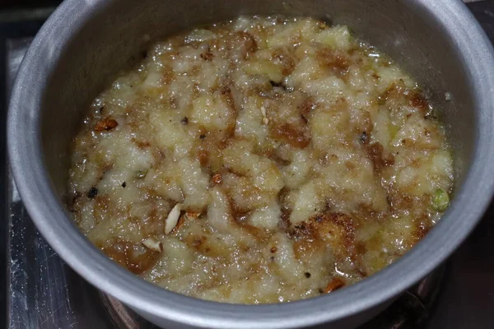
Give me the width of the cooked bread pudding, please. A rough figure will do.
164 mm
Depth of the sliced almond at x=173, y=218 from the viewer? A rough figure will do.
367 mm
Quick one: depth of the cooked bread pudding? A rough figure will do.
373 mm
